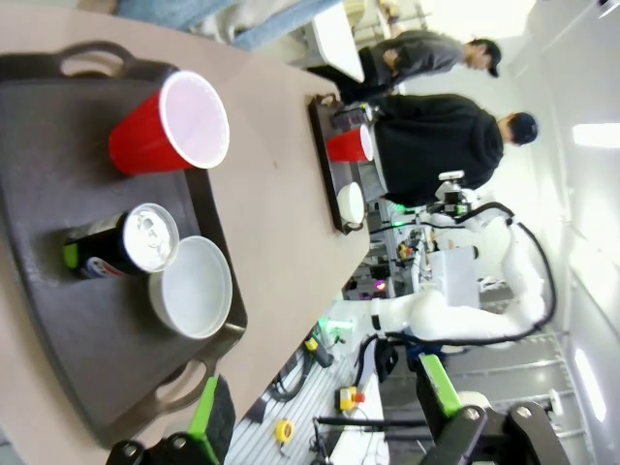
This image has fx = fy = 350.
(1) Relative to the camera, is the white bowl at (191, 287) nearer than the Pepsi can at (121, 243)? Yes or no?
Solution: No.
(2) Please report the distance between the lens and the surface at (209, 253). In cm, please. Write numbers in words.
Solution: Forty-two centimetres.
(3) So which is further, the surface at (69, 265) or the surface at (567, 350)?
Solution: The surface at (567, 350).
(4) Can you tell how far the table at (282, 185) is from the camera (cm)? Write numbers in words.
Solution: Seventy-two centimetres.
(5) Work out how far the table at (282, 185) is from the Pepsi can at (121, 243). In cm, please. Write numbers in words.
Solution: Forty-nine centimetres.
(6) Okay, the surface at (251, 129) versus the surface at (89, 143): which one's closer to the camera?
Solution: The surface at (89, 143).
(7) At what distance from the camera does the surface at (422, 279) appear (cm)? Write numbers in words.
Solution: Two hundred eighty-one centimetres.
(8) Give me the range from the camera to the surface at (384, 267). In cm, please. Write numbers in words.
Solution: Two hundred eighty-seven centimetres.
